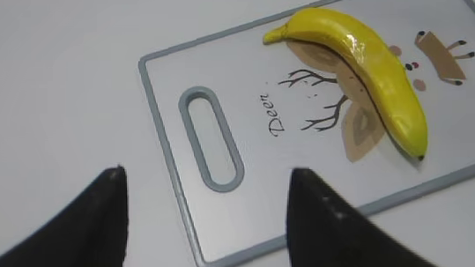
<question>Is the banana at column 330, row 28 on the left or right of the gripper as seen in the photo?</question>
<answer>Right</answer>
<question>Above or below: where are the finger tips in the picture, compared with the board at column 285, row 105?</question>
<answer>Below</answer>
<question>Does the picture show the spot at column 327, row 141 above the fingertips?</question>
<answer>Yes</answer>
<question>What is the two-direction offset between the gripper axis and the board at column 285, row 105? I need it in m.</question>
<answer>0.083 m to the right, 0.096 m down</answer>
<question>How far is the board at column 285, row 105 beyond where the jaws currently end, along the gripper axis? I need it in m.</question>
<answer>0.295 m</answer>
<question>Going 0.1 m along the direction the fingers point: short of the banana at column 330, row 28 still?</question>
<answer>Yes</answer>
